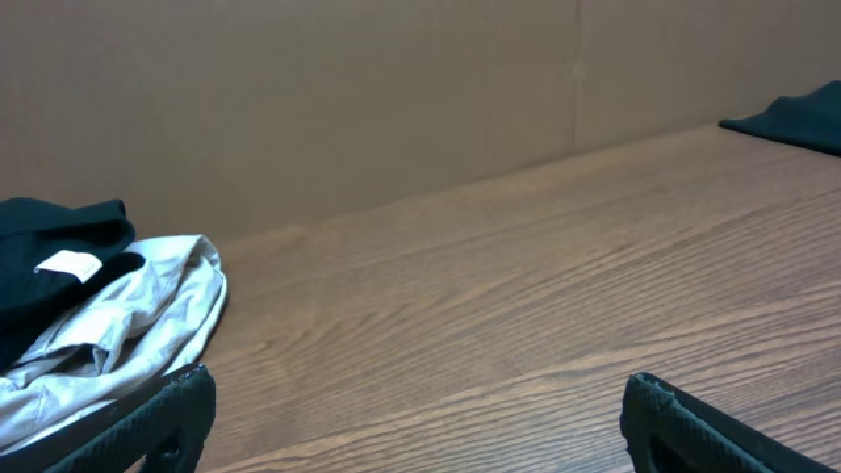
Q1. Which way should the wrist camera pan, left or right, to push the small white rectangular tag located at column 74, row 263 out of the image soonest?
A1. right

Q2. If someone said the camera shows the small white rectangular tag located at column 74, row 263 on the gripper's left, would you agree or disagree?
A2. agree

